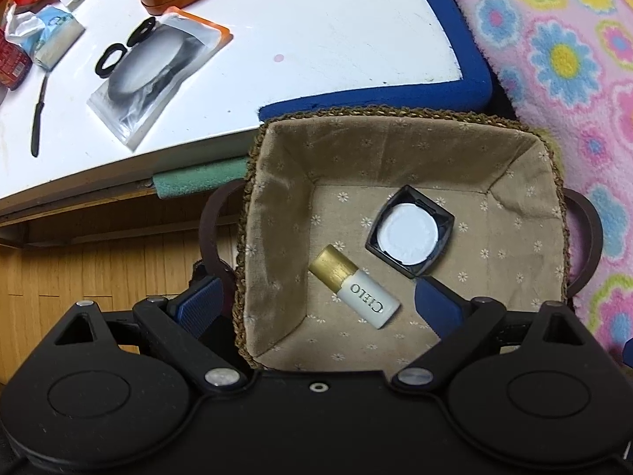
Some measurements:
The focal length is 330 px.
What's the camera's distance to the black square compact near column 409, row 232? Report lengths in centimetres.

About 28.2 cm.

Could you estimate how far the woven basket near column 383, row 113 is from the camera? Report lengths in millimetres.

About 227 mm.

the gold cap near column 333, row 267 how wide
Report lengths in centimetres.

About 3.0 cm.

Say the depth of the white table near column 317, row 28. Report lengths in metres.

About 0.299 m.

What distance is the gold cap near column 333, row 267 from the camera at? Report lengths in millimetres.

About 272 mm.

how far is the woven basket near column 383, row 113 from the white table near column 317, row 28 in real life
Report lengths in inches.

About 5.6 in.

